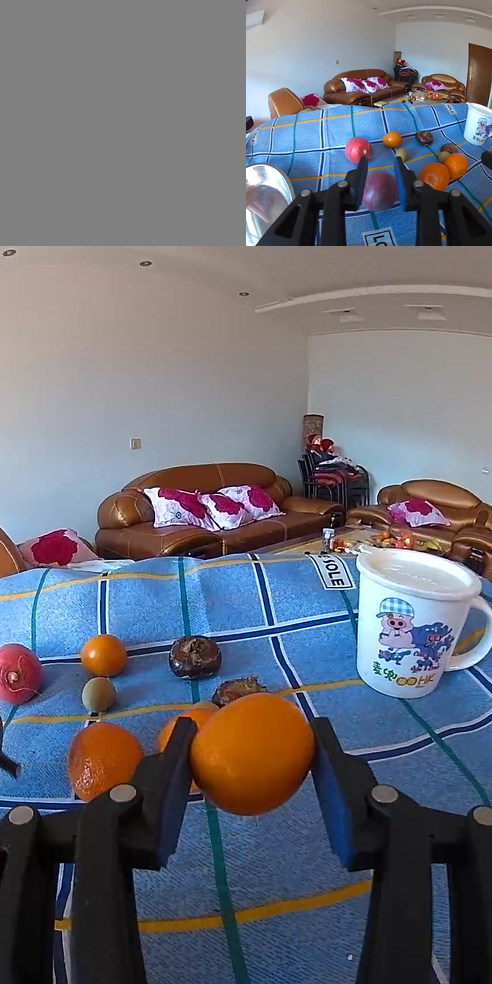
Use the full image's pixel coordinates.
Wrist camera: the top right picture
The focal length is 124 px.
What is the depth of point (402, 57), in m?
3.868
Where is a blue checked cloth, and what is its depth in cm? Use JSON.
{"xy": [313, 144], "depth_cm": 25.7}
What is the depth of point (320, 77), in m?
2.187
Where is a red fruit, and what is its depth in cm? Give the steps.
Location: (357, 150)
Endpoints: (345, 155), (370, 143)
Apparent size = sqrt((370 - 345)**2 + (155 - 143)**2) = 28 px
True size ~ 4.9 cm
Distance = focal length * true size / apparent size = 124 * 4.9 / 28 = 21.7 cm
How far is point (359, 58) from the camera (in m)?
2.786
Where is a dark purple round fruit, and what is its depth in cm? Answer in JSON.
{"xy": [380, 191], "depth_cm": 11.5}
